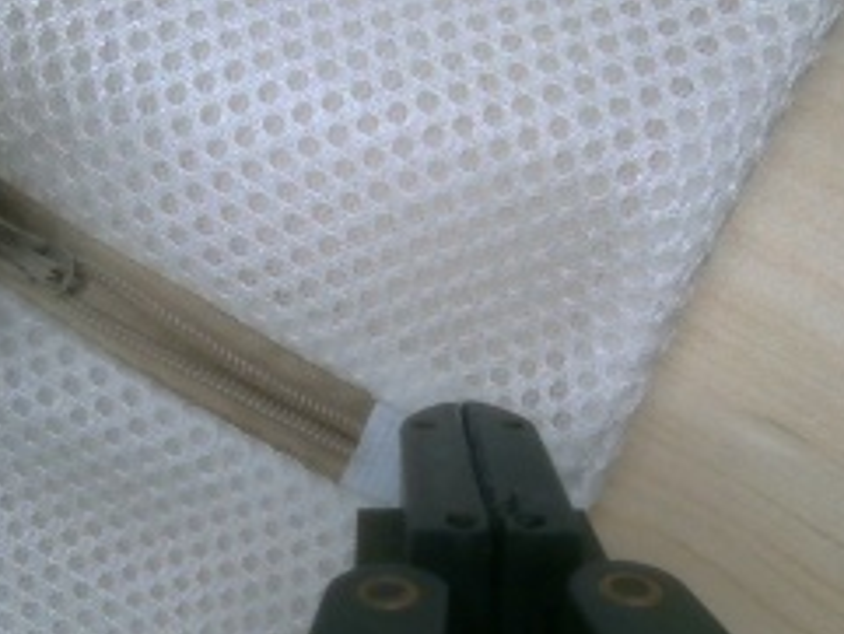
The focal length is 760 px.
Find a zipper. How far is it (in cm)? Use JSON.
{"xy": [194, 355], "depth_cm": 12.2}
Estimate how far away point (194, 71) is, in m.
0.12
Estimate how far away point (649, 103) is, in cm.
10.5
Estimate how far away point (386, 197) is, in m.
0.11
